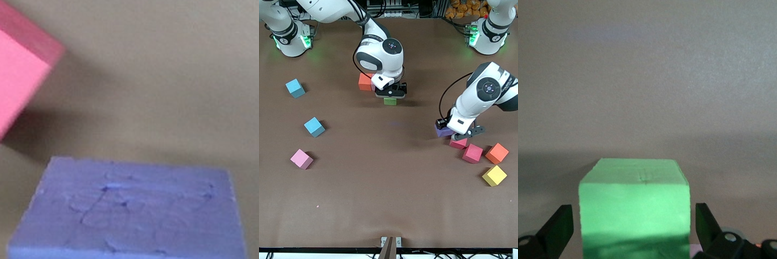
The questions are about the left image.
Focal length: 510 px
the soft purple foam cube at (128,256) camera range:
126 millimetres.
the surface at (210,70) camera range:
258 millimetres.
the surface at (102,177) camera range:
165 millimetres.
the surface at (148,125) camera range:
265 millimetres.
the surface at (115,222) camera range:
139 millimetres.
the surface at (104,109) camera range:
262 millimetres.
